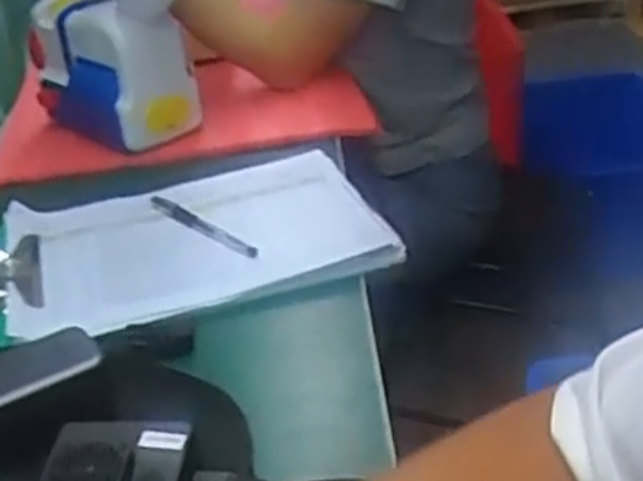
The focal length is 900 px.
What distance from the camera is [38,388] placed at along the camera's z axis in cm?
53.9

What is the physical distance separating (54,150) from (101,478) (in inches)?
21.78

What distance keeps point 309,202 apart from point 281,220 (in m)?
0.041

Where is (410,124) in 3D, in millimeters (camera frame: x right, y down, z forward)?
(120, -157, 1202)

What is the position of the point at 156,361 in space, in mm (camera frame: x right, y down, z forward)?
(-111, 81, 607)

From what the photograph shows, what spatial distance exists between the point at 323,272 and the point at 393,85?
18.98 inches

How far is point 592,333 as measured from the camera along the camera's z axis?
160.9cm

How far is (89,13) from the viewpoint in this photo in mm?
891

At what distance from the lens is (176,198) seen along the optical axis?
81.2 cm

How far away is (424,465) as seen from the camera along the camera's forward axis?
0.374m

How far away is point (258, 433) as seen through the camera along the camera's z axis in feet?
1.799

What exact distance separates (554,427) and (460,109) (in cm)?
86.8

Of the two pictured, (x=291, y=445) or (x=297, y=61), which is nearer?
(x=291, y=445)

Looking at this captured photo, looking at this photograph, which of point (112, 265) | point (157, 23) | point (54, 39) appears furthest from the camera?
point (54, 39)

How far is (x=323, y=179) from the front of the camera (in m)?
0.834

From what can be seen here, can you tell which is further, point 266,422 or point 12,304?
point 12,304

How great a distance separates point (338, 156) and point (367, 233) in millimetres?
176

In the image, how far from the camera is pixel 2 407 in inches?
20.70

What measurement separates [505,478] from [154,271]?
0.439m

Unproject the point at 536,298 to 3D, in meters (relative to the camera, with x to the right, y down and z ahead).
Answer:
(0.357, 0.097, 1.487)

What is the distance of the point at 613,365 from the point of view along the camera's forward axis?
384 millimetres

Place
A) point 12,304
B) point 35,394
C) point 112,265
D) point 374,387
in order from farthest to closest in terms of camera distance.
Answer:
point 112,265 → point 12,304 → point 374,387 → point 35,394

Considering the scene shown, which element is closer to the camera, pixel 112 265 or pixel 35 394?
pixel 35 394
